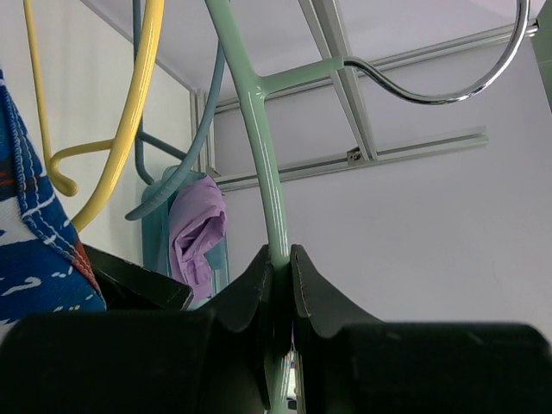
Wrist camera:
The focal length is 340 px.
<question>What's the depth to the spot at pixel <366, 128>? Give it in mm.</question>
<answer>604</answer>
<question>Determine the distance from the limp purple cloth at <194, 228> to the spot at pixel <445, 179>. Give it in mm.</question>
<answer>647</answer>
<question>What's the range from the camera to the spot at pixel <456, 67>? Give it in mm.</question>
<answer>920</answer>
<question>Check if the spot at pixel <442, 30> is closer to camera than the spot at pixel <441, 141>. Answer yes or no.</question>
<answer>no</answer>
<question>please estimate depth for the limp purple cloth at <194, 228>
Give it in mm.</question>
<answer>696</answer>
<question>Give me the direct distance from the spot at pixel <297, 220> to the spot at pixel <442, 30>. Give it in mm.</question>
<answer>641</answer>
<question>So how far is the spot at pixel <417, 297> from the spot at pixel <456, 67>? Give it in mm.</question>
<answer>635</answer>
